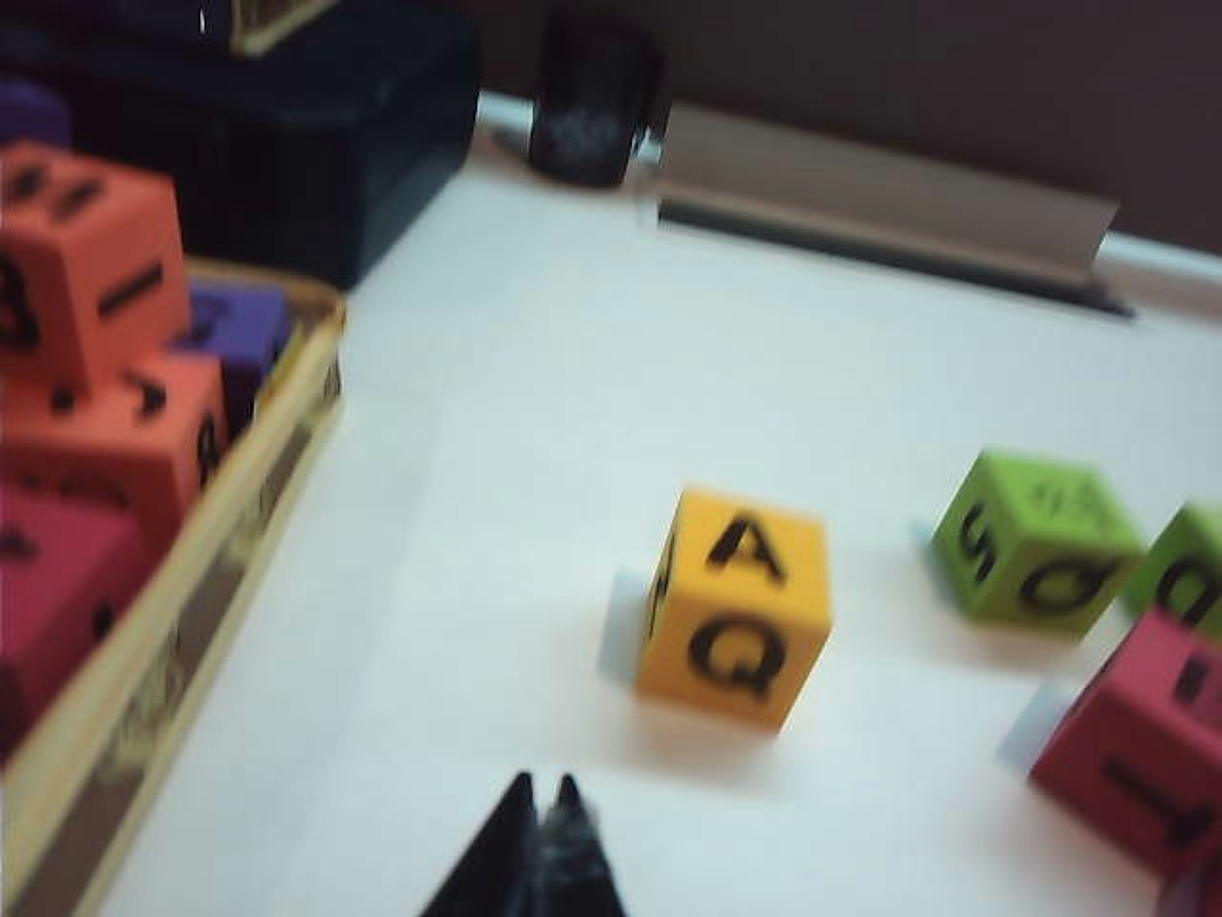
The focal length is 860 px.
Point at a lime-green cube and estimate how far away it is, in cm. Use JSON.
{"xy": [1037, 543], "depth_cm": 32.4}
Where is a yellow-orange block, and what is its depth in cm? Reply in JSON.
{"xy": [739, 597], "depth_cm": 25.9}
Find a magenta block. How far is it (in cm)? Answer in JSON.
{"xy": [1131, 755], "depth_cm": 26.7}
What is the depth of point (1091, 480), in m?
0.358
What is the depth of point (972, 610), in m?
0.347
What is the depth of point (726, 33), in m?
0.649
